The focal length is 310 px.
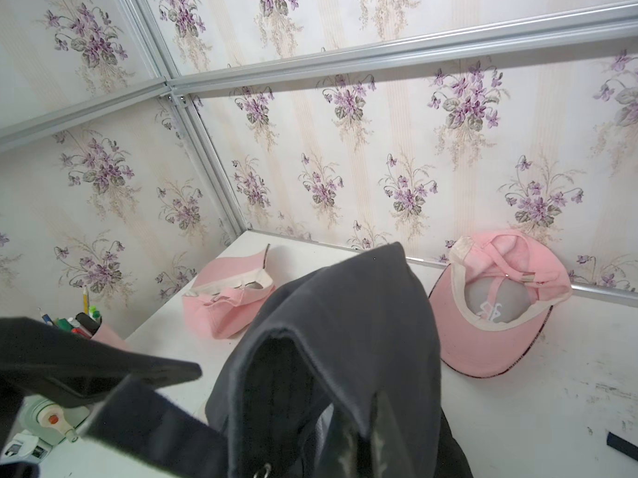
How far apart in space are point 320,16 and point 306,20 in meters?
0.029

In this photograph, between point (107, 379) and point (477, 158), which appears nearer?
point (107, 379)

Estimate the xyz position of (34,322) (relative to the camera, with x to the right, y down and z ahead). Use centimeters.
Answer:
(-12.5, 3.4, 15.8)

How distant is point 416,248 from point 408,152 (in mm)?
207

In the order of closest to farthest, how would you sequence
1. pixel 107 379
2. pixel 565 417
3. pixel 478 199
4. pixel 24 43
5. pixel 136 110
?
pixel 107 379
pixel 565 417
pixel 478 199
pixel 24 43
pixel 136 110

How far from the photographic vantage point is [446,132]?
516 millimetres

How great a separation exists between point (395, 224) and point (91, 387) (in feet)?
1.918

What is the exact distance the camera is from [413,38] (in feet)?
1.415

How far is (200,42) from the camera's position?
2.241 feet

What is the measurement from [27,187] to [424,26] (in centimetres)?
73.1

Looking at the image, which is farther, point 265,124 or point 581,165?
point 265,124

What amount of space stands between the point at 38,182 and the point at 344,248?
0.598m

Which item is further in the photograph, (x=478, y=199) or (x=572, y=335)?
(x=478, y=199)

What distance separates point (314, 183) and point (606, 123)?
545 mm

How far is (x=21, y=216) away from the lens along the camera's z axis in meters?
0.632

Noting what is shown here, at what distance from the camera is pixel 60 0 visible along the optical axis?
2.039ft

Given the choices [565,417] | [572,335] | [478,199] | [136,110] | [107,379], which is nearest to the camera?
[107,379]

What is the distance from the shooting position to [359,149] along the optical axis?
63.1cm

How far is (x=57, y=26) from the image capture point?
2.049 ft

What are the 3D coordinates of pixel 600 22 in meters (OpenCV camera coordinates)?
(0.319, -0.230, 0.308)

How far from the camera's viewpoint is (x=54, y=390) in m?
0.172

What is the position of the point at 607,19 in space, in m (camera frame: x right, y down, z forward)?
(0.324, -0.231, 0.305)

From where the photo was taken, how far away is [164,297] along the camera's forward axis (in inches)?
33.70
